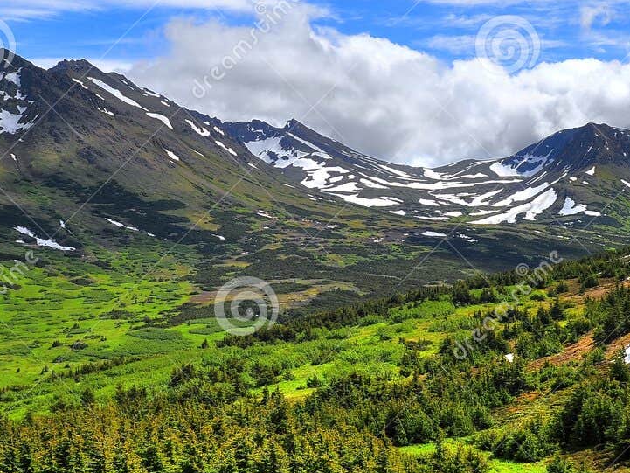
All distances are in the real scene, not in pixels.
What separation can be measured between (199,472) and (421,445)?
27616 mm

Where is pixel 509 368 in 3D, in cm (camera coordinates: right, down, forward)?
(1859, 1249, 6538)

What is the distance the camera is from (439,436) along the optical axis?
5562cm

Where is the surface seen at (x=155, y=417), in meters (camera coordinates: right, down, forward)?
(-11.61, 13.43, 54.25)

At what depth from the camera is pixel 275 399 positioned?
6656 cm

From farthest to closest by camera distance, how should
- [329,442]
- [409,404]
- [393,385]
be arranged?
[393,385]
[409,404]
[329,442]

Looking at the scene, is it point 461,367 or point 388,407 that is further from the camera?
point 461,367

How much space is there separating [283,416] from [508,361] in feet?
102

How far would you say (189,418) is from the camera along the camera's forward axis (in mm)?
51980

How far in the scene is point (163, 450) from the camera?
119 feet

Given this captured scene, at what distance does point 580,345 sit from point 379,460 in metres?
43.8

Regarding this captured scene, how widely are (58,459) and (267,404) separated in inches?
1234

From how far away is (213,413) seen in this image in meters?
56.3

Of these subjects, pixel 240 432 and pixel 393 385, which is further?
pixel 393 385

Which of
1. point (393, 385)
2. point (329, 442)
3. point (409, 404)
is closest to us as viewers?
point (329, 442)

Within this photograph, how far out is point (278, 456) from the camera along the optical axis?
1256 inches

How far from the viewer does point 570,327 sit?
76.4m

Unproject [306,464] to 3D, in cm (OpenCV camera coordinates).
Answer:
(-27, 1040, 3273)

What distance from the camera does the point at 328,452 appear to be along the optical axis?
1383 inches

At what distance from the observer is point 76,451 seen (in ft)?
117

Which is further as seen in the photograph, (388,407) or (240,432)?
(388,407)

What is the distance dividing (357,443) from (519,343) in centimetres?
4327

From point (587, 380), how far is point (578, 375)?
3.90 m
